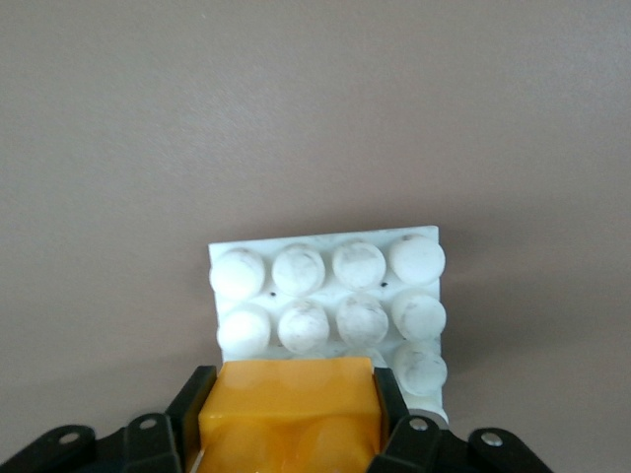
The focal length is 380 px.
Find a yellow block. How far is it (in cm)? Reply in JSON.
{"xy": [277, 416], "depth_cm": 12.3}
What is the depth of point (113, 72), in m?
0.199
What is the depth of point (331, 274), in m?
0.215
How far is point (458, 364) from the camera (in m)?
0.236
